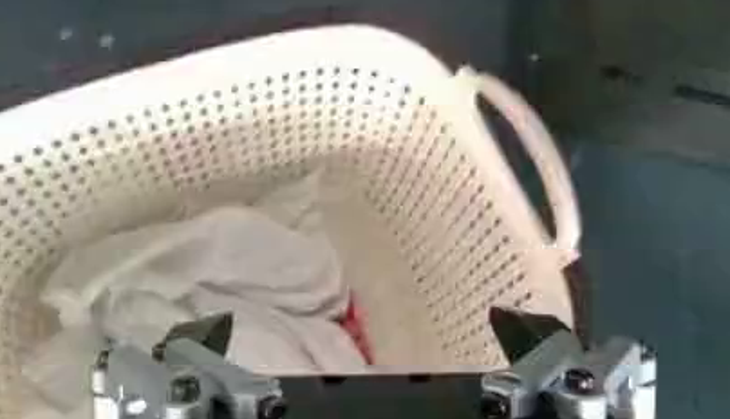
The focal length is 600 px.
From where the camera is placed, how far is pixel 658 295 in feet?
1.910

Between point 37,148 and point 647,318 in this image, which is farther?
point 647,318

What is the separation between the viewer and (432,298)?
0.465 metres

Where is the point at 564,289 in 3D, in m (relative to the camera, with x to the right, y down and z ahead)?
(0.107, 0.043, 0.327)

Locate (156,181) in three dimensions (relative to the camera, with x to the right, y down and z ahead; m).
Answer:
(-0.163, -0.022, 0.457)

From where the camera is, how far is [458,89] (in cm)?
37.5

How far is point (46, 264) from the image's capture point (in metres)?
0.451

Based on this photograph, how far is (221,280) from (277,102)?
5.66 inches

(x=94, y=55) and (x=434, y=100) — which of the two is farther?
(x=94, y=55)

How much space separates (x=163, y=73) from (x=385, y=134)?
17.1cm

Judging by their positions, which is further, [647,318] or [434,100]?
[647,318]

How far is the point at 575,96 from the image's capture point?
0.593 m

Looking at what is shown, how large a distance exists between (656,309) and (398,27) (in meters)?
0.378

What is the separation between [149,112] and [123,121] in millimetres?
18

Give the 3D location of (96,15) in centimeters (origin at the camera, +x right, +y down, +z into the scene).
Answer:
(-30.5, -22.1, 65.5)

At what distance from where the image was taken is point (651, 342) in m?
0.562

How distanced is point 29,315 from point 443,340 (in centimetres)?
31.5

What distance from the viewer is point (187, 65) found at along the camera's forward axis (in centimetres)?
37.8

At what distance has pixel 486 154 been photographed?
370mm

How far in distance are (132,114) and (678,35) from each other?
0.433m

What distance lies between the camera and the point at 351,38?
0.403 metres
